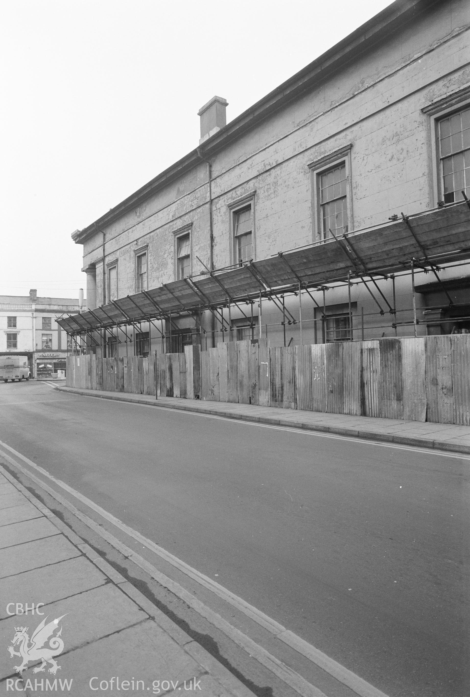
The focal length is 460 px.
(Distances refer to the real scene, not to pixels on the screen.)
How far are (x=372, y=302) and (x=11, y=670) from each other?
1341cm

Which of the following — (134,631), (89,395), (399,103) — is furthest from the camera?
(89,395)

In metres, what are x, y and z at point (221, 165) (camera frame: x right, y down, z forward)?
(-0.61, -8.47, 21.48)

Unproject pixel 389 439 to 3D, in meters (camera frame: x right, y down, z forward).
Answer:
(3.08, 1.82, 9.27)

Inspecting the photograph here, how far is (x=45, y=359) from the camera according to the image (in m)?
61.1

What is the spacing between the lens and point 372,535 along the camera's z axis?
14.2 ft

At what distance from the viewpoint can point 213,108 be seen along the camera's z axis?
24.1 meters

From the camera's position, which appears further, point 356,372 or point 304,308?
point 304,308

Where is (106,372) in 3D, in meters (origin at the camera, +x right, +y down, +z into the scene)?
(-7.53, 1.38, 27.19)

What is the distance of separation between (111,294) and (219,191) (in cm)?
1373

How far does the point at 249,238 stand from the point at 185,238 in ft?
18.5

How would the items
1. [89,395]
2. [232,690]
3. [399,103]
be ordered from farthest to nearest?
[89,395]
[399,103]
[232,690]

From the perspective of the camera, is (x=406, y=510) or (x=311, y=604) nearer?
(x=311, y=604)

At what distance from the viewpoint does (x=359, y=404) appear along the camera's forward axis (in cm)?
1241

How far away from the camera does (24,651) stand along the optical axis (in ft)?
8.75

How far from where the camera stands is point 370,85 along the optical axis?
14.9 m

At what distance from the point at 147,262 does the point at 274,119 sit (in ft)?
39.6

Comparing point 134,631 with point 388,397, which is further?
point 388,397

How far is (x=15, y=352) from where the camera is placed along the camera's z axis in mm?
59719

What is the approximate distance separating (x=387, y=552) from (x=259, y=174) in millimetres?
17739

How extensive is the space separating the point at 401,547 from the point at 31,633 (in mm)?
2948

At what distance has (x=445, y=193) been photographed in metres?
13.0

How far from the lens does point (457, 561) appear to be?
3.76 meters
